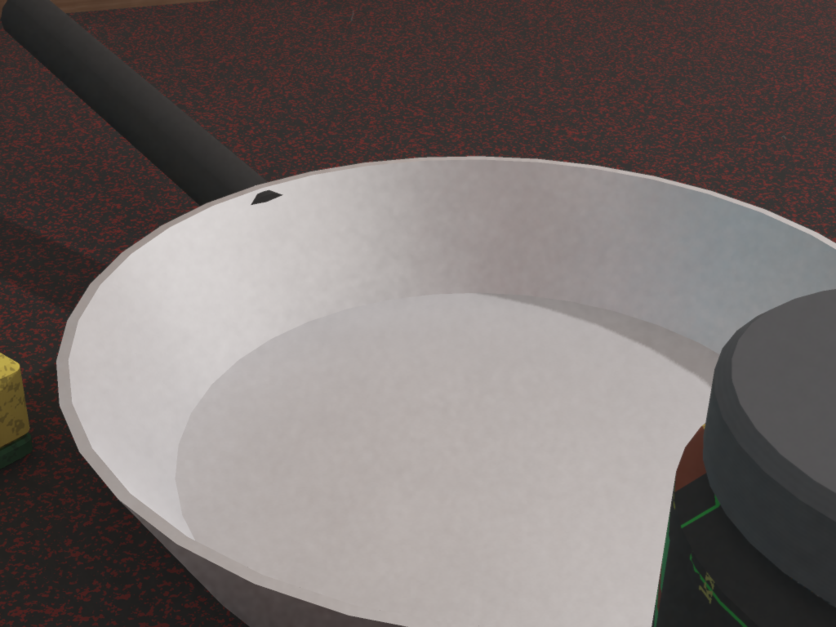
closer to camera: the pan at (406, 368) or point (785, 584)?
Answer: Point (785, 584)
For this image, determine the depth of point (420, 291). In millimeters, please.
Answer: 436 millimeters
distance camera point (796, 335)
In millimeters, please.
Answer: 172 millimeters
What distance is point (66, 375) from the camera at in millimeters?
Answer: 311 millimeters
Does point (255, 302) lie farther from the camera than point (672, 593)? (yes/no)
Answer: Yes
